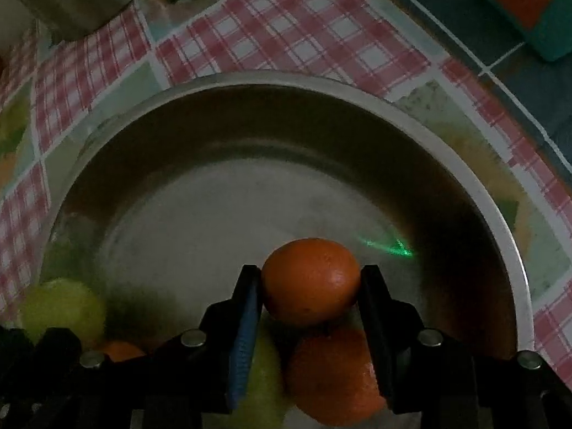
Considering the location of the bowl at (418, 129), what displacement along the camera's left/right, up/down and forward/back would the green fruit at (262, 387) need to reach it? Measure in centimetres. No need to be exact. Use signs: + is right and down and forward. [+6, -9, +1]
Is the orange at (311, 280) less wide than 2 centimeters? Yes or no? No
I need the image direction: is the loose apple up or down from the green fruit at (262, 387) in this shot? up
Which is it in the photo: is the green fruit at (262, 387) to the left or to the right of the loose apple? right
